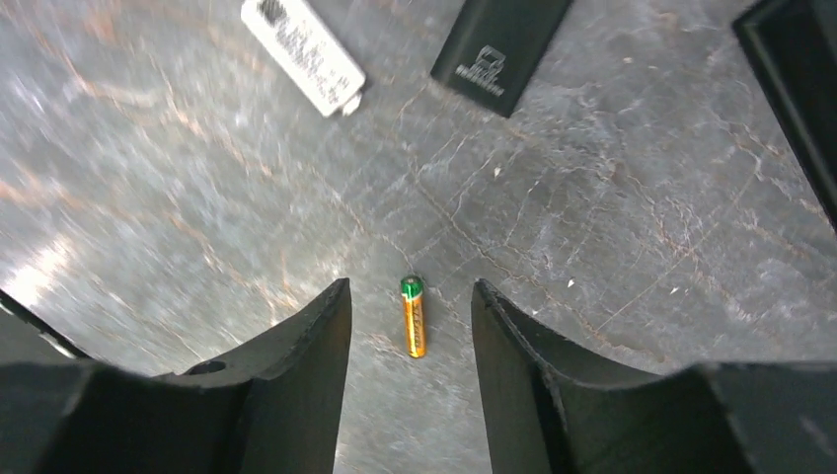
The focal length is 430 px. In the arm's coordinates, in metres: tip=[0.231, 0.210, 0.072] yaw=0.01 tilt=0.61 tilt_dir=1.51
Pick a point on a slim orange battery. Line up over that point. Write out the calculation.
Slim orange battery: pixel (413, 322)
Going straight down, the gripper lands at: (406, 236)
Offset right in the picture: about 0.003 m
Offset up in the picture: about -0.044 m
Picture right, in the arm's axes = (cos(yaw), sin(yaw)) = (cos(0.01), sin(0.01)) = (1.000, 0.010)
Picture up, in the arm's axes = (-sin(yaw), cos(yaw)) = (-0.010, 1.000)
Move = offset right * picture right + offset up * picture up = 0.003 * (1.000, 0.010) + (-0.044) * (-0.010, 1.000) = (0.003, -0.044) m
Goal = tip + move = (0.231, 0.210) + (0.003, -0.044) = (0.234, 0.166) m
Length of the move = sqrt(0.003^2 + (-0.044)^2) = 0.044 m
Already lined up (within 0.02 m)? 0.044 >= 0.02, so no
